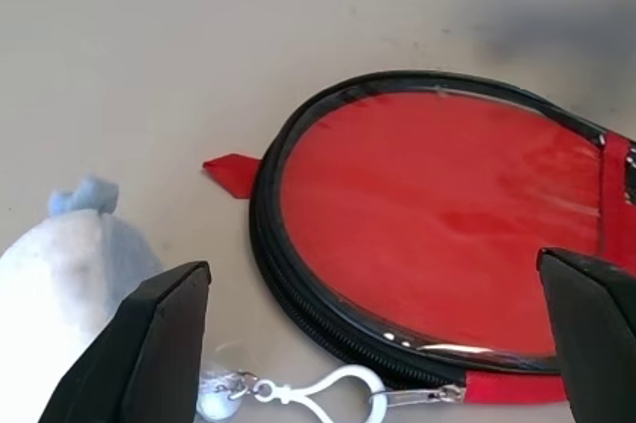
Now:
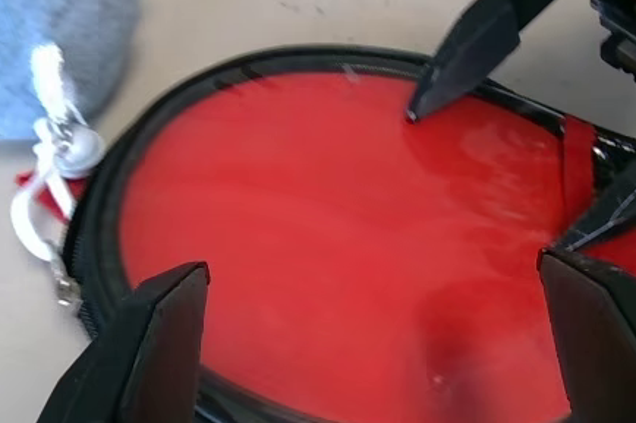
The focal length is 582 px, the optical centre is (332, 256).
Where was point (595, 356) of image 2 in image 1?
on the gripper
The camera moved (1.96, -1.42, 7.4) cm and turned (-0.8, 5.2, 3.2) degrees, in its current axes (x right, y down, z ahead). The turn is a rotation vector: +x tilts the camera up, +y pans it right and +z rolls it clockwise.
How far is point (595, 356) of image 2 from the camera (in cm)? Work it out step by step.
Same point in image 1: it moves with the camera, so can't triangulate
Estimated depth ~ 10.0 cm
